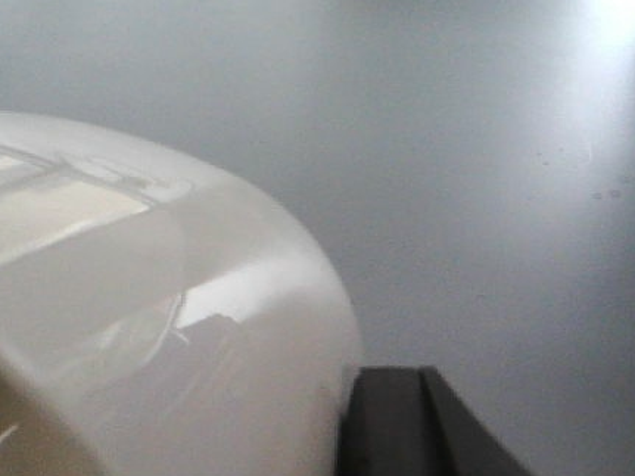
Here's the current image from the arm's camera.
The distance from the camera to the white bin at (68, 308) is 0.08 metres.
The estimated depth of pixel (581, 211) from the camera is 1.45 metres.
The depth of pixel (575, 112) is 1.66 metres.
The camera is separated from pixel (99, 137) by 0.12 metres.
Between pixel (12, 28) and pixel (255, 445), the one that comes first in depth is pixel (255, 445).
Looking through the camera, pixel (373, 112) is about 1.72 metres away.
